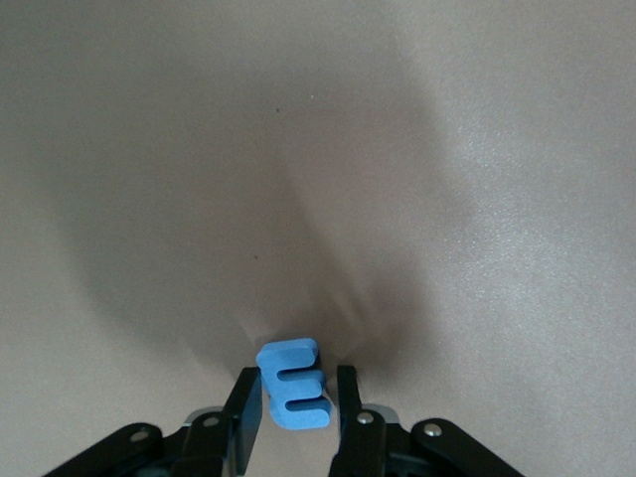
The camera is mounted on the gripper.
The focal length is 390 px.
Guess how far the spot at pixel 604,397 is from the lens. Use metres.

Roughly 0.141 metres.

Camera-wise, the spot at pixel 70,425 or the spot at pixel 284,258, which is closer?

The spot at pixel 284,258 is in front.

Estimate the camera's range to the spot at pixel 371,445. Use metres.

Roughly 0.101 metres.

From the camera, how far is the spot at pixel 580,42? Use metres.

Approximately 0.118 metres.

